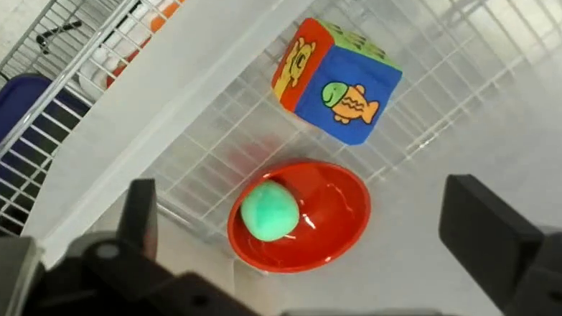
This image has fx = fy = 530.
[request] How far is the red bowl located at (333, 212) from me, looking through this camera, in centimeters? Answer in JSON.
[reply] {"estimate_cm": 63.9}
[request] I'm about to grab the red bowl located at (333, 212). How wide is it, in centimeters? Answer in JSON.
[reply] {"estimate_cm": 17.0}
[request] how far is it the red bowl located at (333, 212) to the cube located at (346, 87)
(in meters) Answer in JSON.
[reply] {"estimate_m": 0.223}
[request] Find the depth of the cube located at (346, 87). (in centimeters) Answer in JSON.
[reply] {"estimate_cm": 46.4}
